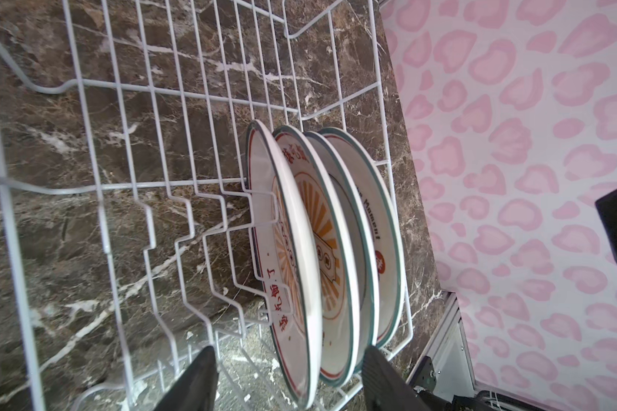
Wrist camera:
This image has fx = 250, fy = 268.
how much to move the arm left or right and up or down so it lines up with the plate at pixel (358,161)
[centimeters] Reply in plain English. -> Adjust 4.8 cm to the right and 4.2 cm up.
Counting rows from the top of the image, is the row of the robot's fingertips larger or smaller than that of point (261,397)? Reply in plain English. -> The row number is smaller for the robot's fingertips.
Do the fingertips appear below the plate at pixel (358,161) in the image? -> Yes.
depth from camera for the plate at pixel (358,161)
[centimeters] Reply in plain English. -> It's 17.4 cm away.
